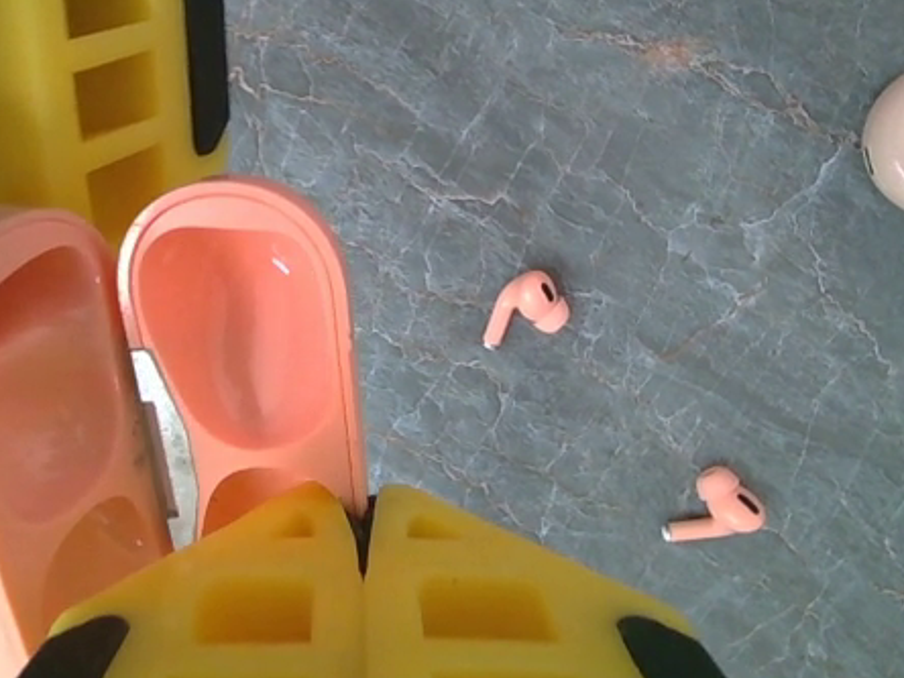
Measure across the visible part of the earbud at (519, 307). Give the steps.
Physical span ≈ 2.4 cm
Edge pixels: (491, 314), (560, 297)
Span in the image = √((560 − 491)² + (314 − 297)²) = 71 px
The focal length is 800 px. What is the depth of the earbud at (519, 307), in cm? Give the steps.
Distance = focal length × physical span ÷ span in the image = 800 × 2.4 ÷ 71 = 27.0 cm
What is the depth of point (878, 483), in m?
0.258
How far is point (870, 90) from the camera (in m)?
0.253
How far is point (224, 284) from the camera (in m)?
0.081
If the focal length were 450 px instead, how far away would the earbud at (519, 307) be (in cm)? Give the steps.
Distance = focal length × physical span ÷ span in the image = 450 × 2.4 ÷ 71 = 15.2 cm
